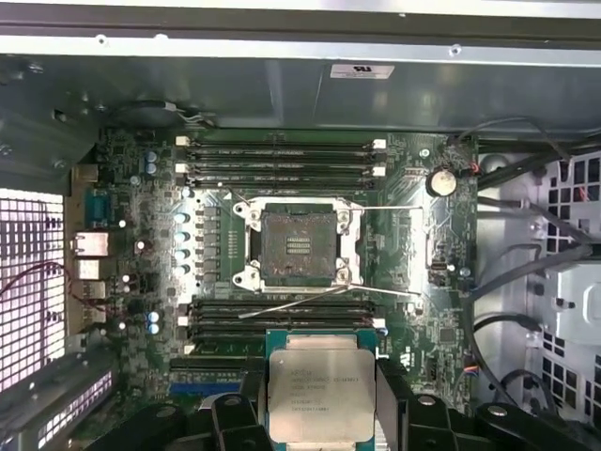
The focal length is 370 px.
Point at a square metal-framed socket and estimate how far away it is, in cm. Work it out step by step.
Pixel: (299, 246)
Endpoints: (245, 244), (355, 246)
Size in pixels = √((355 − 245)² + (246 − 244)²) = 110 px
Actual size ≈ 8.6 cm
Distance = focal length × actual size / size in pixels = 370 × 8.6 / 110 = 28.9 cm
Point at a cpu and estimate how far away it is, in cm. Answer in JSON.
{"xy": [319, 390], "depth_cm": 15.1}
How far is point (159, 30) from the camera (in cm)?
14.3
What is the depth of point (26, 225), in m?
0.222
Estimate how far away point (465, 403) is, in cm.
30.4
